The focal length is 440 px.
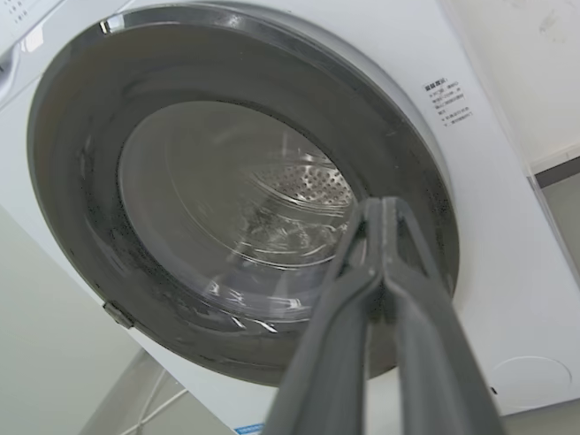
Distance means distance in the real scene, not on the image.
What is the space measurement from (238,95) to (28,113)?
0.945ft

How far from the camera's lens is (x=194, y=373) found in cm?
74.4

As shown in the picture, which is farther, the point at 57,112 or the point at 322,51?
the point at 57,112

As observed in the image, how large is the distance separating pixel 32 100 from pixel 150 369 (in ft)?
3.964

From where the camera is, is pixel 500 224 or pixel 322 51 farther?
pixel 500 224

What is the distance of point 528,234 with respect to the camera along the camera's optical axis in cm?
44.2

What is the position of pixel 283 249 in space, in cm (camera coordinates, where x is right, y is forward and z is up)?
(-0.9, 62.5, -4.5)

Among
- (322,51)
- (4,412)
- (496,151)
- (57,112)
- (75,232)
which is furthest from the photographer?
(4,412)

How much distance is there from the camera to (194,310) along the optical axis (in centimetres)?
63.1

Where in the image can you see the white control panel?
[16, 5]

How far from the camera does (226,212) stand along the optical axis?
614 mm

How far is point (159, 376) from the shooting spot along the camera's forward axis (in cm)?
151.6

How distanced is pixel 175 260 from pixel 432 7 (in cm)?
46.3

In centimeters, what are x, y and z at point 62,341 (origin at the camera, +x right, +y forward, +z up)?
(-64.5, 140.6, -35.4)

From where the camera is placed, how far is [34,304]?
1.377 metres

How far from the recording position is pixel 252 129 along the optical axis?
52.3 centimetres

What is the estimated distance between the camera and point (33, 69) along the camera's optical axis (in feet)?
1.711

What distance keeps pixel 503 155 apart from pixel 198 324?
0.449 m
